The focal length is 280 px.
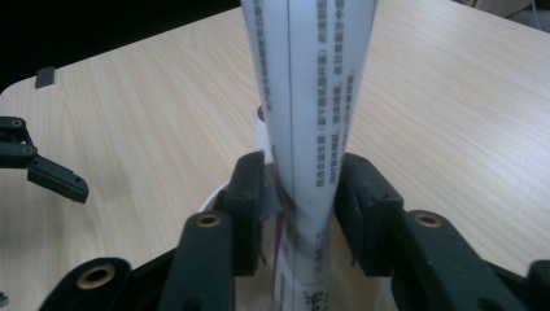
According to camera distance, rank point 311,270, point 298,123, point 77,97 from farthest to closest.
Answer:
point 77,97 > point 311,270 > point 298,123

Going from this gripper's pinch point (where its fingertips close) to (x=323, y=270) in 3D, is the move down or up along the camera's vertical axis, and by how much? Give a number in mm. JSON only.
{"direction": "down", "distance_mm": 32}

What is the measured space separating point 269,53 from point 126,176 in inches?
9.01

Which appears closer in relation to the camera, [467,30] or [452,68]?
[452,68]

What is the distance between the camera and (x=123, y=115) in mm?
299

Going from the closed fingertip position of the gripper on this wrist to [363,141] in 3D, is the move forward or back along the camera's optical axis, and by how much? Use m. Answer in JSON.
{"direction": "forward", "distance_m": 0.136}

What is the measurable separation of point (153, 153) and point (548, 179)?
322mm

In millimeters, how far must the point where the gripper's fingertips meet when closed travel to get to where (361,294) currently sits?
107

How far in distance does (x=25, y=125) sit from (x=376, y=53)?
340mm

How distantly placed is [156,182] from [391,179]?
0.193m

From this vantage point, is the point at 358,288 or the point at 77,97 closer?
the point at 358,288

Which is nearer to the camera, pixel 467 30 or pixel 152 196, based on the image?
pixel 152 196

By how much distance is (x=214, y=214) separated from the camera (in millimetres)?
70

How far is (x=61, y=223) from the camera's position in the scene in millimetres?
222

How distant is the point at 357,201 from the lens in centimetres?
7.9

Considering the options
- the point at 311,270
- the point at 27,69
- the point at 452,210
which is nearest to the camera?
the point at 311,270

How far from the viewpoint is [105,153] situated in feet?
0.871

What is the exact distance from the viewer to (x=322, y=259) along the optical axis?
92 mm

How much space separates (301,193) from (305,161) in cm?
1.2

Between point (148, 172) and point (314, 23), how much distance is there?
9.02 inches

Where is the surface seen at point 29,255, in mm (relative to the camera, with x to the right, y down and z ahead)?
(-181, 74, 207)

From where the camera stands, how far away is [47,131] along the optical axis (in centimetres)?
29.3

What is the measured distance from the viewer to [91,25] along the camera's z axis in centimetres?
43.2

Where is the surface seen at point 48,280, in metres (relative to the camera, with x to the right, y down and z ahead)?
(-0.156, 0.087, 0.193)

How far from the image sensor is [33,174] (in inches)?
7.30

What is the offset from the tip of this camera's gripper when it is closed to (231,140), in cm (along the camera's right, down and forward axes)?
(-4.9, -2.0, 15.0)

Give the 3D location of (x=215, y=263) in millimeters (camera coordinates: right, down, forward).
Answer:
(-11, 21, 55)
